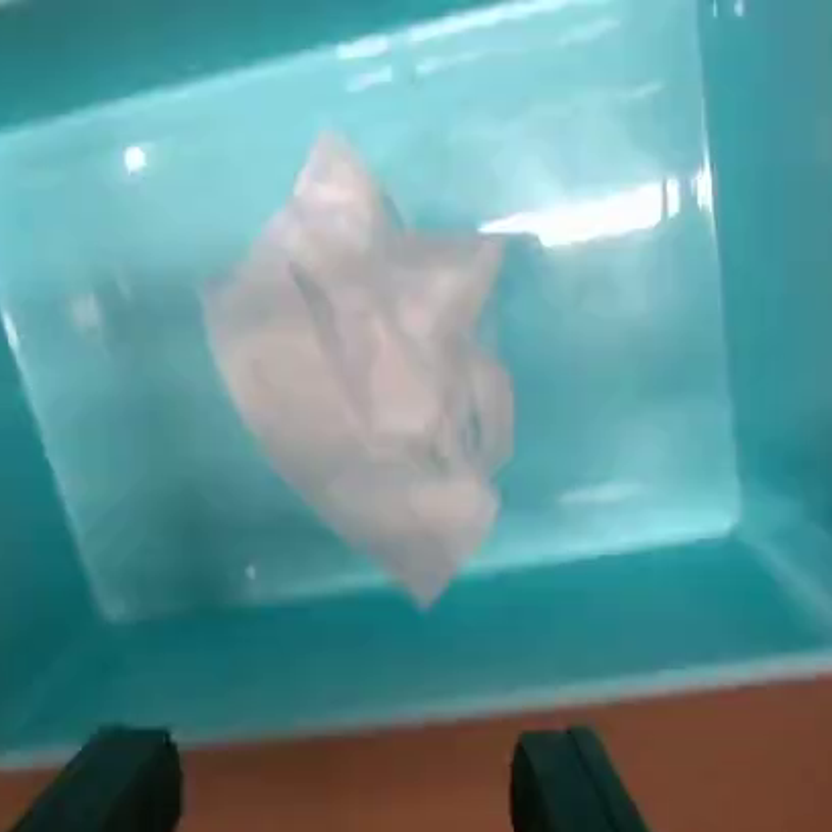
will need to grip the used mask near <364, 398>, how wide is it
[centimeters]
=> Something like 13.3 cm.
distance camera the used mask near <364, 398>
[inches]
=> The used mask near <364, 398> sits about 12.7 in away.
